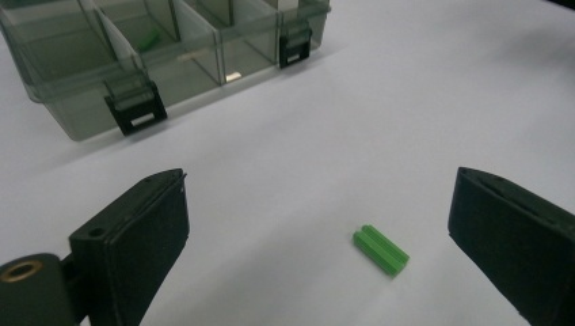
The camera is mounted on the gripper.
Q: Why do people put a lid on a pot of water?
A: A lid traps heat so the water boils faster.
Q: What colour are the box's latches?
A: Black
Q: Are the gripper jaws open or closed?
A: Open
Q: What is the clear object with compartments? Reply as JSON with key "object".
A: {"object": "plastic organizer box"}
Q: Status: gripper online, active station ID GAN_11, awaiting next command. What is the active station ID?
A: GAN_11
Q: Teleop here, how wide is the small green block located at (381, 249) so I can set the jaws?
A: 1.2 cm
